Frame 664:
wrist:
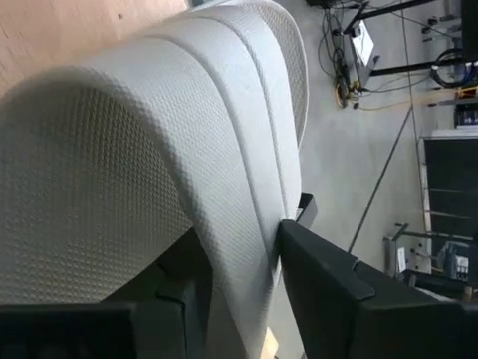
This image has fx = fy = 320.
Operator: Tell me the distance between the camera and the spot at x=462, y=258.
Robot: 11 ft
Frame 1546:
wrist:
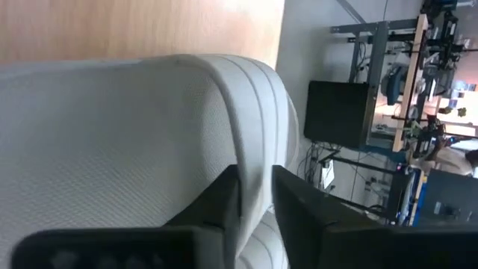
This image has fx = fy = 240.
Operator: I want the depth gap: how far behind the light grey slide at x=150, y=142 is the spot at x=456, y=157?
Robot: 8 ft
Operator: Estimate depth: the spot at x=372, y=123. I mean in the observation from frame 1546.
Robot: 9 ft
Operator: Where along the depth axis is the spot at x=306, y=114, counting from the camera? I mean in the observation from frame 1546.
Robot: 8 ft
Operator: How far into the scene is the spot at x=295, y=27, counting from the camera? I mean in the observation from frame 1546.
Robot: 7 ft
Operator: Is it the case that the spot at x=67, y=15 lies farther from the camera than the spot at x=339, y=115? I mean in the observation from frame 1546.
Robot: no
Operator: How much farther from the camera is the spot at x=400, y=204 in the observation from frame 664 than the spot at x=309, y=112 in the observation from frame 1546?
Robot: 5 ft
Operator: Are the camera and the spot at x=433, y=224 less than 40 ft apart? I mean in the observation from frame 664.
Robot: yes
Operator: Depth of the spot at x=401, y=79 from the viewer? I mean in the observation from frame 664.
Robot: 12 ft
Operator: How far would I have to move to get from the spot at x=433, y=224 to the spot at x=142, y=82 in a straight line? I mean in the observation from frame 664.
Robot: 17 ft
